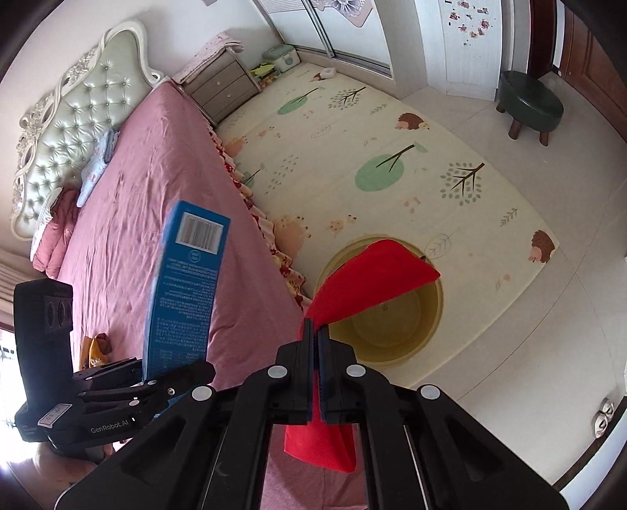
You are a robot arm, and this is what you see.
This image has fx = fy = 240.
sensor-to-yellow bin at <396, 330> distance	64.9 cm
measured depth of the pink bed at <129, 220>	51.5 cm
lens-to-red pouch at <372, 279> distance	13.6 cm
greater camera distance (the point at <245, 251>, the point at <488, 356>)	the point at <488, 356>
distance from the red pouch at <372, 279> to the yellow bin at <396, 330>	58.4 cm
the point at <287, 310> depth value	45.7 cm
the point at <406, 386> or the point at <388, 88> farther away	the point at <388, 88>
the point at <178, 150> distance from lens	55.5 cm
